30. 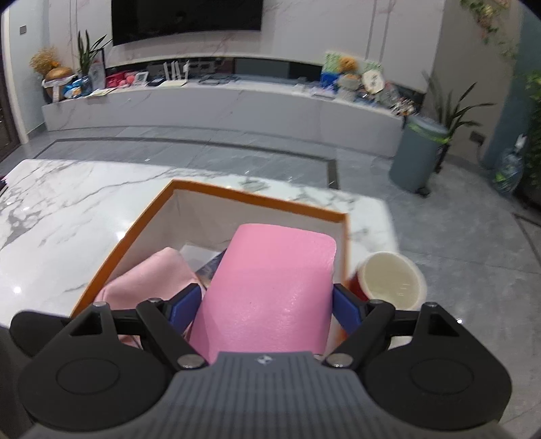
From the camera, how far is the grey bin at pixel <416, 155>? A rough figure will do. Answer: Approx. 1.1 metres
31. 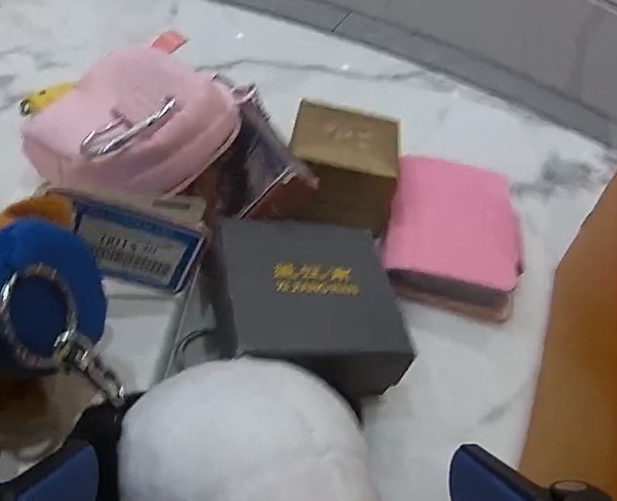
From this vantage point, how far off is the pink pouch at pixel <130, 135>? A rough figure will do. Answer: Approx. 0.2 metres
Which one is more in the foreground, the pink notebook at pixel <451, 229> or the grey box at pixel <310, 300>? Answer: The grey box
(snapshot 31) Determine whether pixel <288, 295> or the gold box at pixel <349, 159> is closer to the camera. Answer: Pixel <288, 295>
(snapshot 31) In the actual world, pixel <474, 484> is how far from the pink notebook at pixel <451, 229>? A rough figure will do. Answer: Approx. 0.2 metres
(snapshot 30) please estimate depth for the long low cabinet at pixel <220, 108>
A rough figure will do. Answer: Approx. 1.5 metres
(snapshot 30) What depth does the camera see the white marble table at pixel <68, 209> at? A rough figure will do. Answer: Approx. 0.4 metres
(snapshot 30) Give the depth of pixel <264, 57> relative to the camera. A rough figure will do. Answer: Approx. 1.4 metres
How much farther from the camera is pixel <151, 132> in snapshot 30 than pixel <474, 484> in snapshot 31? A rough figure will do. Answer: 1.5 metres
